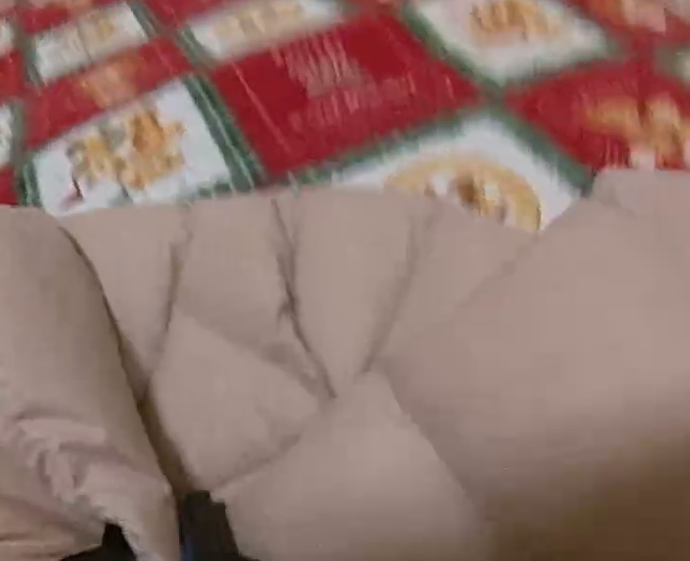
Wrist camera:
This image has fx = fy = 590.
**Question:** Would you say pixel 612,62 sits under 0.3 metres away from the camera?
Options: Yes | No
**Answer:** Yes

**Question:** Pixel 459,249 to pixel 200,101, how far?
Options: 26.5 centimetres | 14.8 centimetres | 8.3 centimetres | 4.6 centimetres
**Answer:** 14.8 centimetres

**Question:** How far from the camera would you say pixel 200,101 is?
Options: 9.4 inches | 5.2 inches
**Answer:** 9.4 inches

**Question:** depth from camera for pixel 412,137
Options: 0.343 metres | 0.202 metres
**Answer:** 0.202 metres

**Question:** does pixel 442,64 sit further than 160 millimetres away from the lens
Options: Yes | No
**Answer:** Yes

